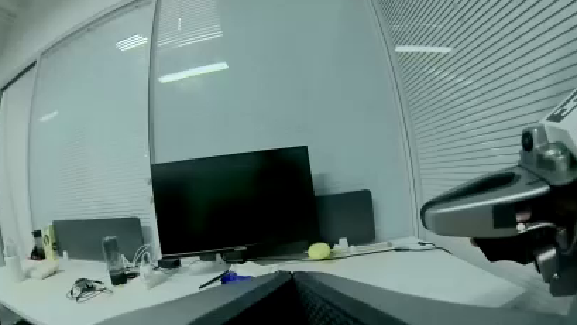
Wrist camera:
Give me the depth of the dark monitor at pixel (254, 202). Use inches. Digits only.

30.9

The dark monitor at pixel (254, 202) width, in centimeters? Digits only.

34.8

